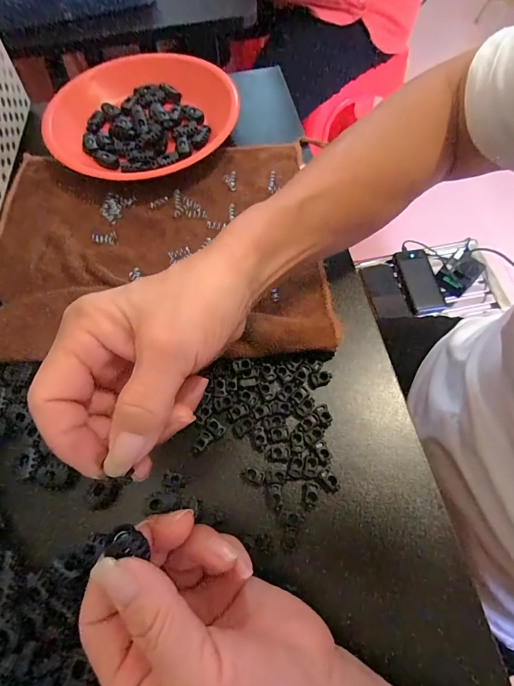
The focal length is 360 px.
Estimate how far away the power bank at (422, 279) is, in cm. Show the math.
Edges: (406, 250), (430, 314)
Actual size ≈ 15.1 cm
Size in pixels = √((430 − 406)² + (314 − 250)²) = 68 px
Distance = focal length × actual size ÷ size in pixels = 360 × 15.1 ÷ 68 = 79.9 cm
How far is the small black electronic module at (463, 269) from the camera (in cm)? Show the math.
Edges: (473, 250), (438, 285)
Actual size ≈ 10.8 cm
Size in pixels = √((473 − 438)² + (285 − 250)²) = 49 px
Distance = focal length × actual size ÷ size in pixels = 360 × 10.8 ÷ 49 = 79.3 cm
